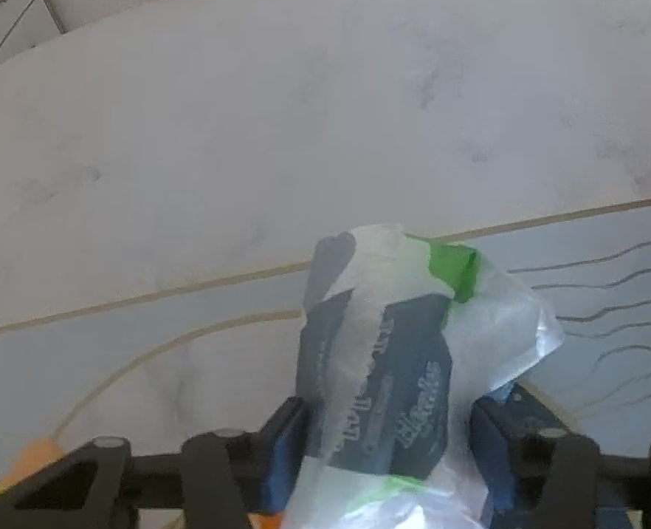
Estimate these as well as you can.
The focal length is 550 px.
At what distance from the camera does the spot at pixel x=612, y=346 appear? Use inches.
6.9 inches.
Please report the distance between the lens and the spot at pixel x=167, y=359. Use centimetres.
21.6 centimetres.
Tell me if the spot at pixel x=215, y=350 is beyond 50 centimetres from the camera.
No.
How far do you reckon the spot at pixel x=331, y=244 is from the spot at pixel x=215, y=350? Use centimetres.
8.8 centimetres.
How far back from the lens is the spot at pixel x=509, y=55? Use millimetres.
278 millimetres.
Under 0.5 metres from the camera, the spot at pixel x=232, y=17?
Yes.
